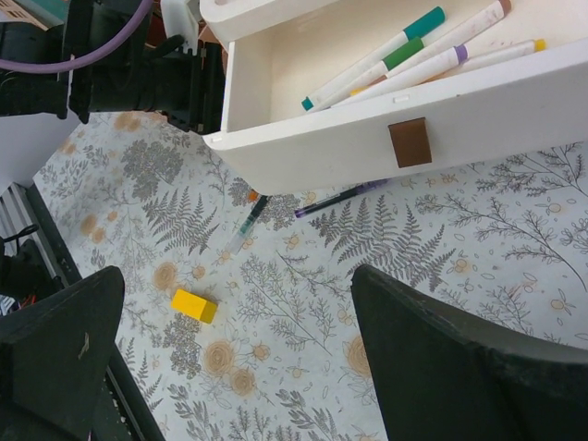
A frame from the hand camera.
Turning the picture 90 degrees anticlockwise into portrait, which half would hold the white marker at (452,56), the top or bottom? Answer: Top
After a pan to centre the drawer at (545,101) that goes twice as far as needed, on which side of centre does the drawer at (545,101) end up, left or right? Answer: Left
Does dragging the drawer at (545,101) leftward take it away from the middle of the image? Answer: No
